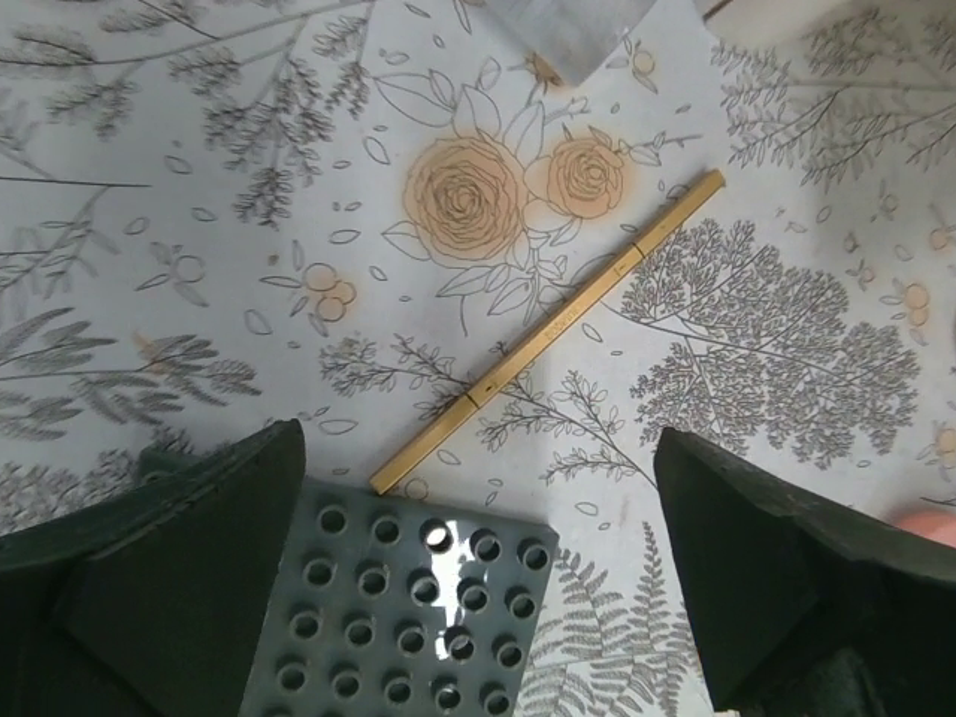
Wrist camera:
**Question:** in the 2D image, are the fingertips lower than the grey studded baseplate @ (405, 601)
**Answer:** no

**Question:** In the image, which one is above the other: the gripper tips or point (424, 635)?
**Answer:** the gripper tips

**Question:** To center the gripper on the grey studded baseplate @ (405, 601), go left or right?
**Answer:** left

